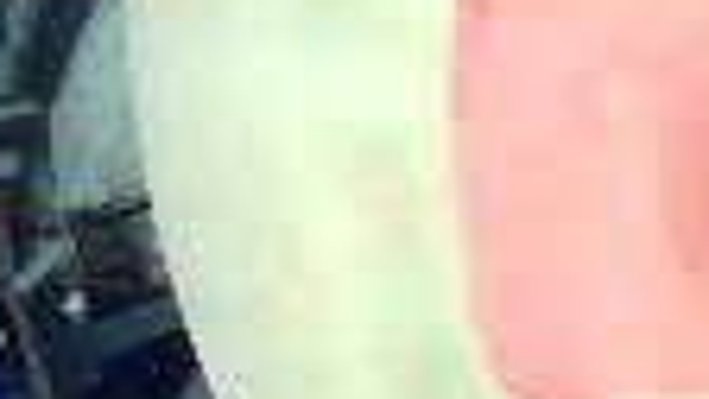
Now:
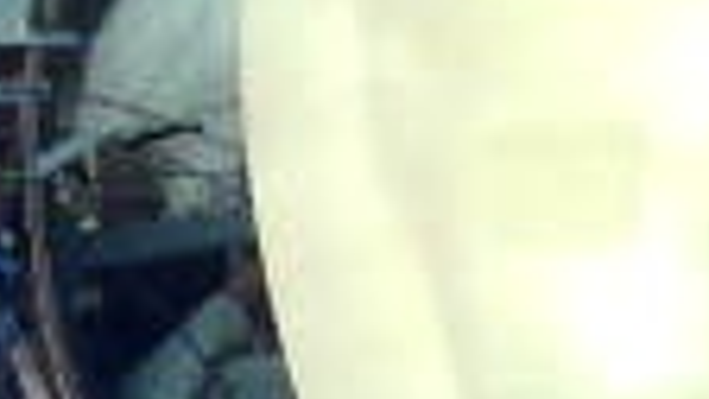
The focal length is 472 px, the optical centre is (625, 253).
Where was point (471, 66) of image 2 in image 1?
[324, 292]
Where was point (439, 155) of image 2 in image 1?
[322, 362]
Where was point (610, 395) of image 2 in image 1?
out of view
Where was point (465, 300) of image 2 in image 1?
out of view
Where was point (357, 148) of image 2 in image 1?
[263, 345]
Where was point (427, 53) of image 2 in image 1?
[290, 275]
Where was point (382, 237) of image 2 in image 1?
out of view
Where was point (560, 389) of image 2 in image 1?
out of view
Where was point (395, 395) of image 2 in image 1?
out of view
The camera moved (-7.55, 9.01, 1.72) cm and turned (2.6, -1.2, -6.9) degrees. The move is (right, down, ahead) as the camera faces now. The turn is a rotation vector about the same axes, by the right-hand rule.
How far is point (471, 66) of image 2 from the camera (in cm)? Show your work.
In image 1: (324, 292)
Lens distortion: too large to triangulate
Estimated depth ≈ 18.7 cm
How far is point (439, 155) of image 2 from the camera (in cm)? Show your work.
In image 1: (322, 362)
Lens distortion: too large to triangulate
Estimated depth ≈ 19.8 cm
